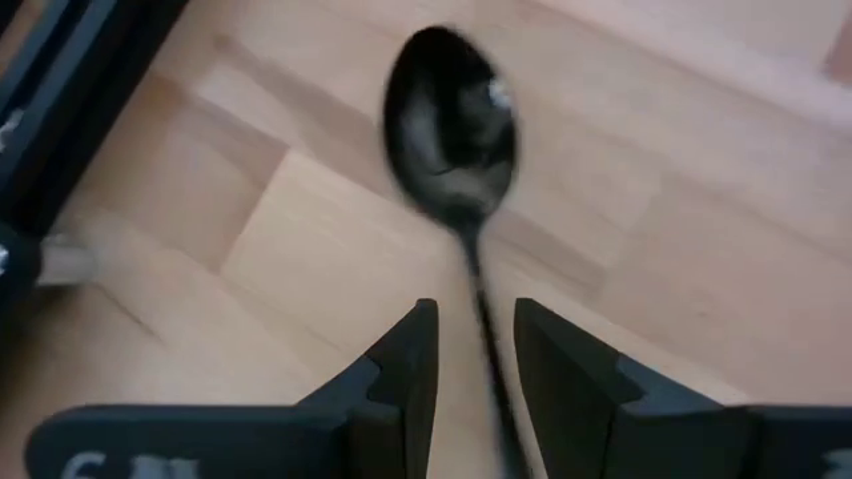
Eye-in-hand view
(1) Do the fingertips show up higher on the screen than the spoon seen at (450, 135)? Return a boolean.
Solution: False
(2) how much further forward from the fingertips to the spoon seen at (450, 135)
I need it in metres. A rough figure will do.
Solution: 0.04
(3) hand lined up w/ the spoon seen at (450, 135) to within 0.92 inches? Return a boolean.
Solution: False
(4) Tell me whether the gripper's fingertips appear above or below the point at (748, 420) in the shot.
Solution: Above
